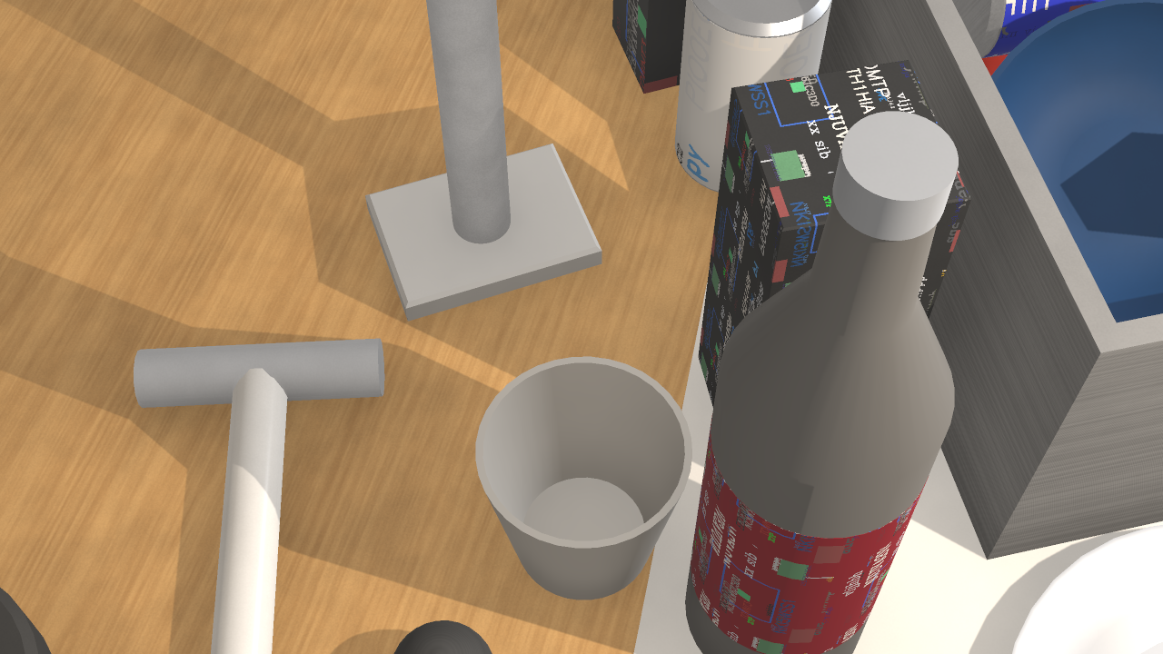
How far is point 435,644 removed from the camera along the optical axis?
1.920 feet

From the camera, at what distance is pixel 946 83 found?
0.594 m

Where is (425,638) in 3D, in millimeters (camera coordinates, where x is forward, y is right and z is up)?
(589, -61, -123)

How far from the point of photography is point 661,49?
0.772 m

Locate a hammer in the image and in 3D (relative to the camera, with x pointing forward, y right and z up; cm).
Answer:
(254, 451), at (65.1, -14.3, -5.5)

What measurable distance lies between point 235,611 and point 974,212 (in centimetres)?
33.9

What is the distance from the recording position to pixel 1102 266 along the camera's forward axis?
2.173ft

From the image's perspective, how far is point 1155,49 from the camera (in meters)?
0.659

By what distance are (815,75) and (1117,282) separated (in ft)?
0.648

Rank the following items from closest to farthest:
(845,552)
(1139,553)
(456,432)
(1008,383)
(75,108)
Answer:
(845,552), (1008,383), (1139,553), (456,432), (75,108)

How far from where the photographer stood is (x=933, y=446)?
0.467 metres

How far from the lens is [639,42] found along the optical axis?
2.551ft

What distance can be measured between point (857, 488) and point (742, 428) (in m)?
0.040

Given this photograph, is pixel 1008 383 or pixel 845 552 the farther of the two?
pixel 1008 383

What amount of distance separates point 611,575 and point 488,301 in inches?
6.77

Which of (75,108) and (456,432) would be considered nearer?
(456,432)

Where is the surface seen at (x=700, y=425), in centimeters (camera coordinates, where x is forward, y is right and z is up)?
(68.6, 5.5, -4.5)

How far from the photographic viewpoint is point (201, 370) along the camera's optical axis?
2.209 ft
